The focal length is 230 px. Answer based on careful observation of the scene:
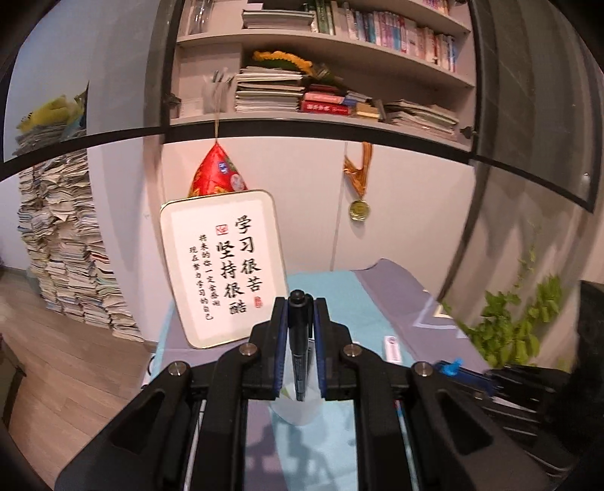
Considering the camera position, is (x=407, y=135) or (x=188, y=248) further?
(x=407, y=135)

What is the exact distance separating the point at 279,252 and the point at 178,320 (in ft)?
0.773

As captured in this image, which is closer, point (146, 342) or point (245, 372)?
point (245, 372)

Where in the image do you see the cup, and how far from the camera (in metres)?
[298, 410], 0.210 metres

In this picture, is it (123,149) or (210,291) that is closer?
(210,291)

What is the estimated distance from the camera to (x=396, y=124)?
0.662 metres

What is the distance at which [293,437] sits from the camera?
0.727ft

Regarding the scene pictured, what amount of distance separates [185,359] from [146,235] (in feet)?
1.398

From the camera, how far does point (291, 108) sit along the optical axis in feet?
1.873

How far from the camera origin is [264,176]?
1.961 ft

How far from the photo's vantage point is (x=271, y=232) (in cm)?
38.6

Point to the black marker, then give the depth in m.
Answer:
(300, 340), 0.121 m

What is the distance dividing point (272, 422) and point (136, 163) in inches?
25.22

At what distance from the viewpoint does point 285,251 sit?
2.347 ft

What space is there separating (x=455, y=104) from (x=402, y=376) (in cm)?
101.8

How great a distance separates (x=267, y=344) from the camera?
84mm

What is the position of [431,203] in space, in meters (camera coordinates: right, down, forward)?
(0.440, -0.148, 0.696)

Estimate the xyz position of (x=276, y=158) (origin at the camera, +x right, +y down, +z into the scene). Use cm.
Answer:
(-7.0, -23.4, 57.9)

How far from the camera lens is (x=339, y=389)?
2.57 inches
